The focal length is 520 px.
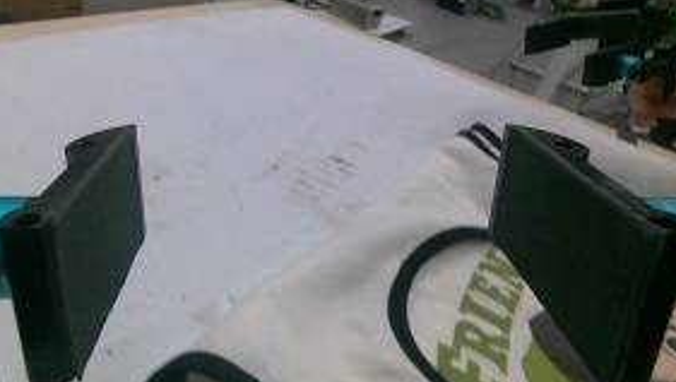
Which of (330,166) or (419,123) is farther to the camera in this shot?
(419,123)

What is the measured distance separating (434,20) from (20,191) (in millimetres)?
4097

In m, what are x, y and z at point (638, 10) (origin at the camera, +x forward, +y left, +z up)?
(0.415, -0.225, 0.137)

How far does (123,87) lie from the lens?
361mm

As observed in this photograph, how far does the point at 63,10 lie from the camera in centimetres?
225.8

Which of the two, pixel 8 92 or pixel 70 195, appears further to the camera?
pixel 8 92

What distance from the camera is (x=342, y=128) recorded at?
404 mm

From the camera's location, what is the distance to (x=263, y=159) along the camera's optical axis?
0.329 meters

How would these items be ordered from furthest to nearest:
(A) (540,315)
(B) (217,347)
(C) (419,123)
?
1. (C) (419,123)
2. (A) (540,315)
3. (B) (217,347)

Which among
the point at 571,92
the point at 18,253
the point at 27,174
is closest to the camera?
the point at 18,253

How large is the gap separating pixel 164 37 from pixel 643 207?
1.525ft

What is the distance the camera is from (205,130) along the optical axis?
1.116 feet

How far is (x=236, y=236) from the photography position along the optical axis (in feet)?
0.847

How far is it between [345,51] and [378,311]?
0.401 m

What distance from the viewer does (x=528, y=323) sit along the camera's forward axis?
0.874 feet

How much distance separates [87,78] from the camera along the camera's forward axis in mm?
357

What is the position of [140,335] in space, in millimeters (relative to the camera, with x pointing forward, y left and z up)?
(193, 75, -55)

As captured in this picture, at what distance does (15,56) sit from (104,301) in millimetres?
357

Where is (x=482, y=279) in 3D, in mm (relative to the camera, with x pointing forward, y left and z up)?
(285, -73, -45)

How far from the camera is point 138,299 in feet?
0.679

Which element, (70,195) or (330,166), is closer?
(70,195)

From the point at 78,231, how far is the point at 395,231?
239mm
